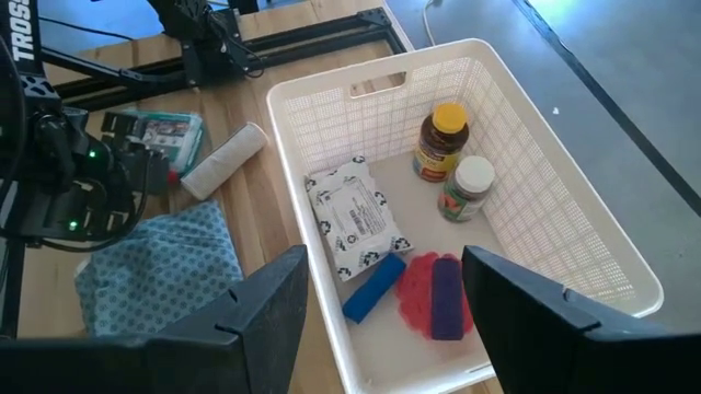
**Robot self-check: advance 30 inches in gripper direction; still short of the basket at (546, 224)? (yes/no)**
no

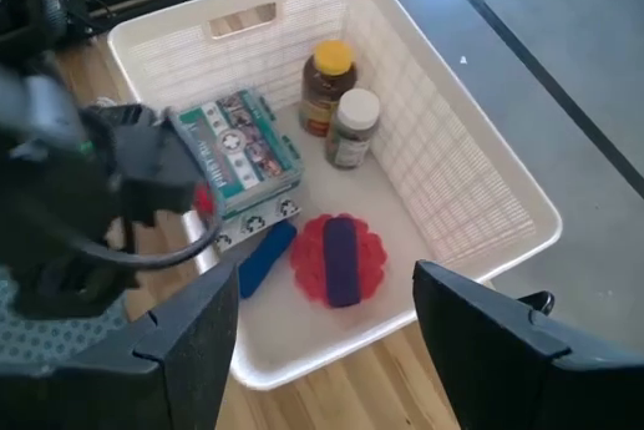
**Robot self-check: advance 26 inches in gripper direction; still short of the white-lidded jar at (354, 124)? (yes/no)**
no

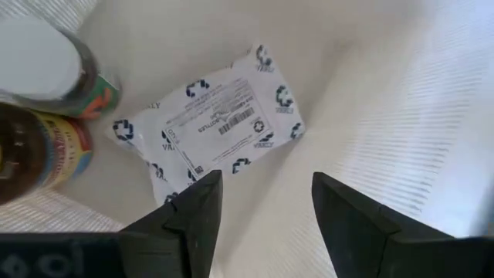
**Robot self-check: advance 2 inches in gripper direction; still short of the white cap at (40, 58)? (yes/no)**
yes

